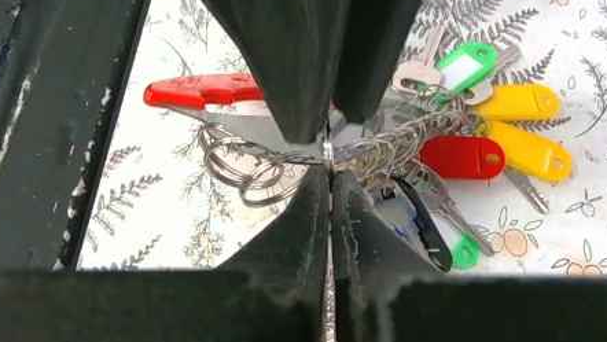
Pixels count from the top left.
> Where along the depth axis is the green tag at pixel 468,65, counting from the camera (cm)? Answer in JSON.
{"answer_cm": 28.7}
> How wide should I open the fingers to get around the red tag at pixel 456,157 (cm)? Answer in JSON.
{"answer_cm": 2.1}
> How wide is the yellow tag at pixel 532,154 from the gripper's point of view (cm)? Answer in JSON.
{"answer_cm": 2.1}
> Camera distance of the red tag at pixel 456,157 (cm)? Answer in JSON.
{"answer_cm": 25.8}
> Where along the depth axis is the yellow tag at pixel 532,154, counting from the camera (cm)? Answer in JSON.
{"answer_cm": 26.3}
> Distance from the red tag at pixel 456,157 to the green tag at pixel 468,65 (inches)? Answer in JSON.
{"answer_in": 2.2}
